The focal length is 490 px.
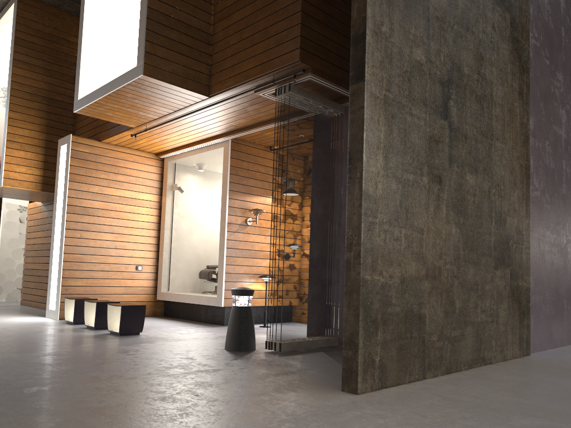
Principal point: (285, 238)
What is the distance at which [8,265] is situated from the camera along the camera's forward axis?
11.5 meters

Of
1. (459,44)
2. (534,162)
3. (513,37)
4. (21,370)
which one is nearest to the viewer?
(21,370)

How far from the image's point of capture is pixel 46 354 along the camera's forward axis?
4788 millimetres

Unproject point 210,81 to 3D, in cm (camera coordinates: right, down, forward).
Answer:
(-95, -200, 627)

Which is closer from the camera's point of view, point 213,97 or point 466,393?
point 466,393

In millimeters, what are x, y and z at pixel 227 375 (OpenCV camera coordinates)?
(-482, 1132, 4089)

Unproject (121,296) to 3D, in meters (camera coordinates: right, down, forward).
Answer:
(-2.91, 1.02, 8.79)

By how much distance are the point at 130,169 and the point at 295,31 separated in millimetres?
4869

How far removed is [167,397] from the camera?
3.29 metres

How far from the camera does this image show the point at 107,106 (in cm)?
675

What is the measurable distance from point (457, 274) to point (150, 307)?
20.3 ft

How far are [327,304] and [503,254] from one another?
6.70 ft

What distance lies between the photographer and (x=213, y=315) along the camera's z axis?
8238mm

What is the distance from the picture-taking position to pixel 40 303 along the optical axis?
10.0 metres

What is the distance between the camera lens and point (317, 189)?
580cm

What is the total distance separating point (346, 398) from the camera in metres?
3.43

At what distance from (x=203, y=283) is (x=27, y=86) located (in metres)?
4.81

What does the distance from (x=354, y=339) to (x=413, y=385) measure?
749 mm

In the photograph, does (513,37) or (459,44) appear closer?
(459,44)

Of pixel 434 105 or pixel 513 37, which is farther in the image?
pixel 513 37

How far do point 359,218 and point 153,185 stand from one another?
6460 mm

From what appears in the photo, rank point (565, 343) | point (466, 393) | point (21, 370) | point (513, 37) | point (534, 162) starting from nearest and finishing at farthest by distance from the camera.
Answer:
point (466, 393), point (21, 370), point (513, 37), point (534, 162), point (565, 343)

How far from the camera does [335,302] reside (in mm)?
5974
